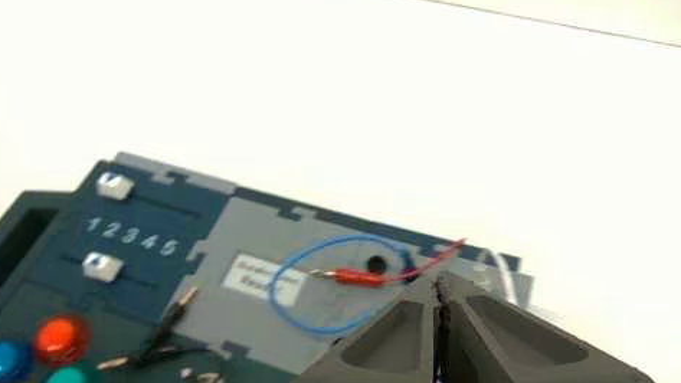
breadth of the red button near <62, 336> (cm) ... 3
